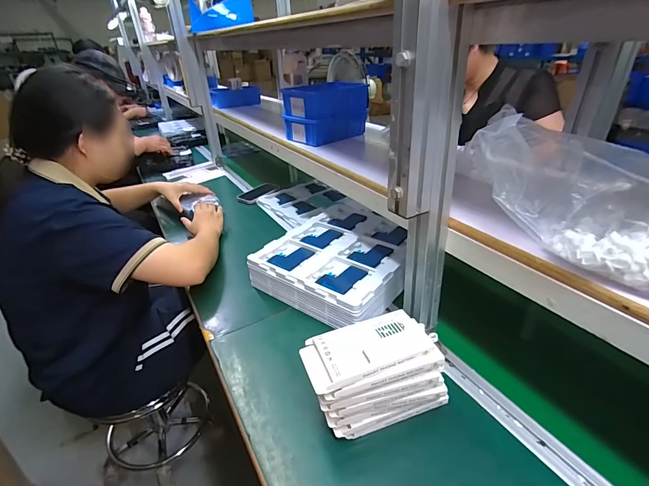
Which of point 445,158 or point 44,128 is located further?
point 44,128

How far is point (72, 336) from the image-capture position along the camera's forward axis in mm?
771

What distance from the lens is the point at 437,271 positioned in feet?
1.725

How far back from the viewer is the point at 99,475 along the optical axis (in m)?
1.056

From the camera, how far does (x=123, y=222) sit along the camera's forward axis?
2.206 feet

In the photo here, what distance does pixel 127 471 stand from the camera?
108.5cm

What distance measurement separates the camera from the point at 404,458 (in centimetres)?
44.8

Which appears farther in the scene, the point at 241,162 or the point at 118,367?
the point at 241,162

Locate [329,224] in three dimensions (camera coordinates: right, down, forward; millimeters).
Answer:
(13, -44, 838)

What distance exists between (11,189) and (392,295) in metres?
0.766

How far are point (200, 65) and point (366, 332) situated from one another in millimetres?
1230

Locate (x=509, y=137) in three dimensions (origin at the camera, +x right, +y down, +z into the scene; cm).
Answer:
(19.1, -10.9, 36.3)

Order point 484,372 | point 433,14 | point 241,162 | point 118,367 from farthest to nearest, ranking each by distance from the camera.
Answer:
1. point 241,162
2. point 118,367
3. point 484,372
4. point 433,14

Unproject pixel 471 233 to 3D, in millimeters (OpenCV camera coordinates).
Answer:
(198, -12, 471)

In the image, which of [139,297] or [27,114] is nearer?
[27,114]

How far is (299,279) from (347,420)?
0.891 feet

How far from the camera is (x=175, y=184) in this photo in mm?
1031

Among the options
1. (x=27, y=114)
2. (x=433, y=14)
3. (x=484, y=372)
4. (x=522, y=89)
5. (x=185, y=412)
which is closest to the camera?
(x=433, y=14)

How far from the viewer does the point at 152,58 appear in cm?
212.8

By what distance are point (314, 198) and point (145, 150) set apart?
75.5cm

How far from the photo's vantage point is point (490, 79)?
110.8 centimetres

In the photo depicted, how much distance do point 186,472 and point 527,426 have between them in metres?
1.093

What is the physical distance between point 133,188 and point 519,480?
1.071 metres
